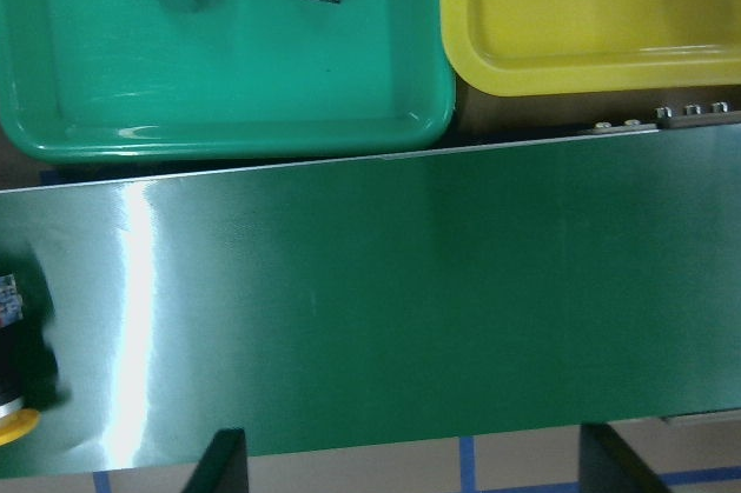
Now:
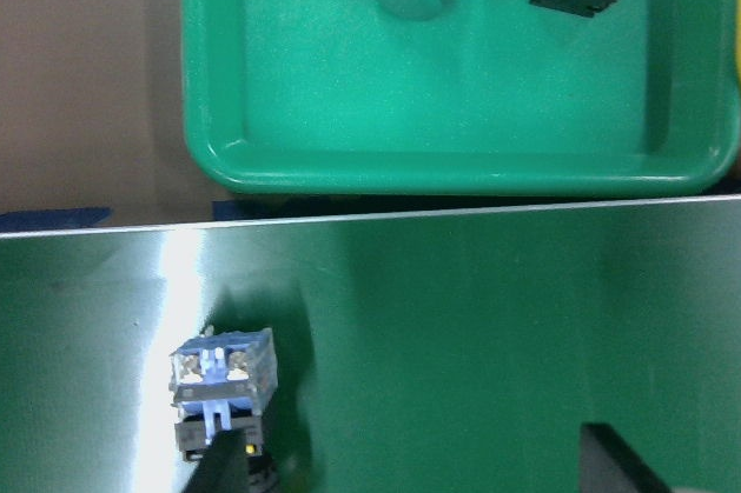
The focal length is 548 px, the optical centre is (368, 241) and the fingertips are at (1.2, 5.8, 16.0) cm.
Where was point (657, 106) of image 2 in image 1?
[401, 76]
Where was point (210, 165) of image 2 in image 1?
[19, 141]
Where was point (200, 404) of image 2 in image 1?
out of view
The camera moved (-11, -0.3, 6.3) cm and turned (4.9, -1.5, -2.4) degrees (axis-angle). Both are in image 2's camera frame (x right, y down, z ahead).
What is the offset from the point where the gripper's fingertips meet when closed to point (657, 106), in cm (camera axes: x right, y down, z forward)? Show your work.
In image 1: (401, 76)
Lens distortion: small
With the camera's turn undone = (401, 76) rotated by (-4.9, 1.5, 2.4) degrees = (420, 127)
Shift in x = 420 - 657 = -237 px
Pixels from centre = 420 - 368 = 52 px
Depth = (focal length * move right - pixels from centre * move ahead) / shift = (548 * (-11) - 52 * 6.3) / (-237) = (-6028 - 327.6) / (-237) = -6355.6 / (-237) = 26.8 cm
Right of the camera = (x - centre x) * depth / focal length = (657 - 368) * 26.8 / 548 = 14.1 cm
Down from the camera = (y - centre y) * depth / focal length = (106 - 241) * 26.8 / 548 = -6.6 cm
Offset = (right, down, depth) - fingertips = (14.1, -6.6, 26.8) - (1.2, 5.8, 16.0) = (12.9, -12.4, 10.8) cm
Between the fingers? no
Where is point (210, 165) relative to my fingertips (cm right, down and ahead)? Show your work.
In image 1: (19, 141)
Lens distortion: small
With the camera's turn undone = (19, 141) rotated by (-4.9, 1.5, 2.4) degrees = (46, 176)
Shift in x = 46 - 210 = -164 px
Pixels from centre = 46 - 368 = -322 px
Depth = (focal length * move right - pixels from centre * move ahead) / shift = (548 * (-11) - (-322) * 6.3) / (-164) = (-6028 - (-2028.6)) / (-164) = -3999.4 / (-164) = 24.4 cm
Right of the camera = (x - centre x) * depth / focal length = (210 - 368) * 24.4 / 548 = -7.0 cm
Down from the camera = (y - centre y) * depth / focal length = (165 - 241) * 24.4 / 548 = -3.4 cm
Offset = (right, down, depth) - fingertips = (-7.0, -3.4, 24.4) - (1.2, 5.8, 16.0) = (-8.2, -9.2, 8.4) cm
Between the fingers? no
